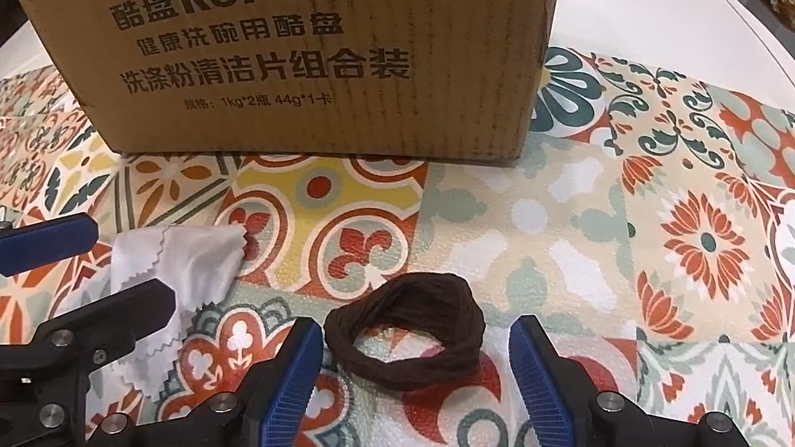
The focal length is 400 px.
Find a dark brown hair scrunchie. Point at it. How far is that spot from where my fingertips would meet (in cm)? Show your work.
Where the fingertips would meet: pixel (418, 329), depth ≈ 12.9 cm
Dark brown hair scrunchie: pixel (435, 303), depth ≈ 12.6 cm
Ahead = object depth - fingertip depth = 12.6 - 12.9 = -0.3 cm
Right of the fingertips ≈ 0.6 cm
Down from the fingertips ≈ -1.0 cm
Straight-line distance = √(ahead² + right² + down²) = √((-0.3)² + 0.6² + (-1.0)²) = 1.2 cm
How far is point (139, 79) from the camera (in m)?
0.138
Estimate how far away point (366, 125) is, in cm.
15.8
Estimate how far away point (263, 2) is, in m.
0.110
